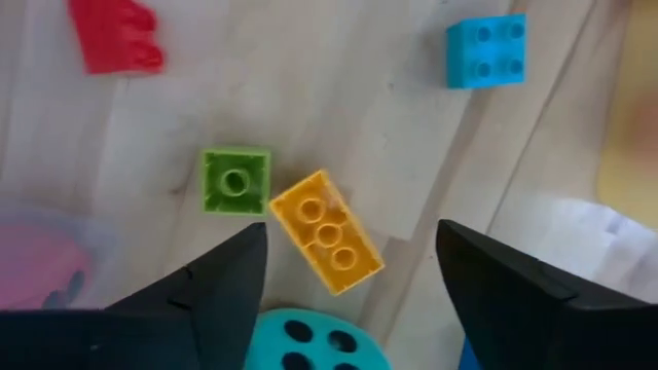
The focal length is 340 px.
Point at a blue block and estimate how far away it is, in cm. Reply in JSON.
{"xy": [484, 50], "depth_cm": 15.7}
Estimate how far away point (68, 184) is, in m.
0.170
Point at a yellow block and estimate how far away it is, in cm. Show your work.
Position in the image: (328, 245)
Opposite edges: (300, 251), (354, 216)
Size in pixels = √((354 − 300)² + (251 − 216)²) = 64 px
Real size ≈ 3.2 cm
Distance from the camera = focal length × real size / size in pixels = 340 × 3.2 / 64 = 17.0 cm
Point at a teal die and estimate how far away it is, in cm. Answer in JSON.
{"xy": [307, 344], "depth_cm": 16.9}
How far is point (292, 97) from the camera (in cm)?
17.2
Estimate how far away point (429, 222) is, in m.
0.198
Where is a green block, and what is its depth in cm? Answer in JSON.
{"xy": [235, 180], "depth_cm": 16.0}
